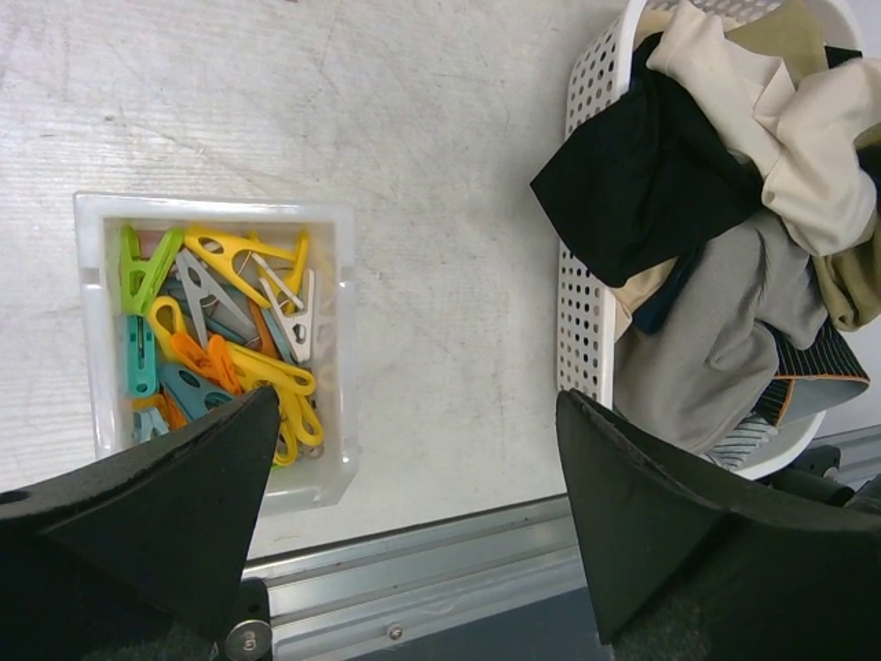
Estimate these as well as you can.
If the photo were mistakenly rotated 180 degrees and then flipped top-to-bottom, which side of centre would the yellow clip at (225, 244) be on, right or left?
Answer: right
After spinning the image a full circle, would the yellow clip at (225, 244) lie right or left of centre?
Answer: left
